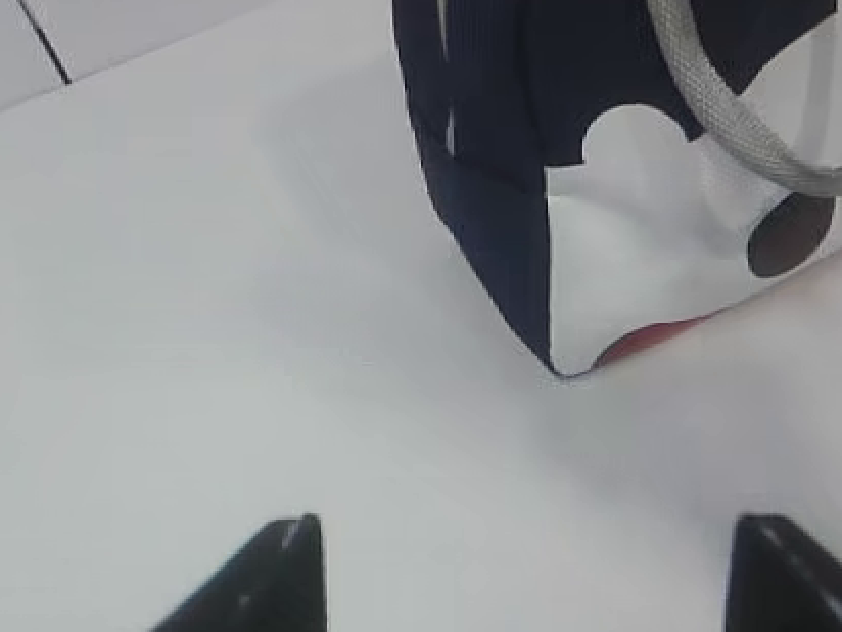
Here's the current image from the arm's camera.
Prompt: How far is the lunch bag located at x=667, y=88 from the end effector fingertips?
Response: 255 mm

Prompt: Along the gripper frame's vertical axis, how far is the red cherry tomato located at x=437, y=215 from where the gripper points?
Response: not found

